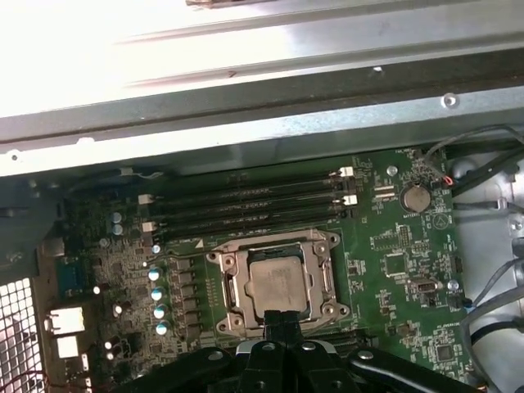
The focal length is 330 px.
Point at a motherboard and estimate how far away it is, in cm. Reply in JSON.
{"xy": [341, 241], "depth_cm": 25.0}
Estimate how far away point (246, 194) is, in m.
0.25
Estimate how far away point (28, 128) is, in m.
0.10
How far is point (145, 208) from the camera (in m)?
0.23
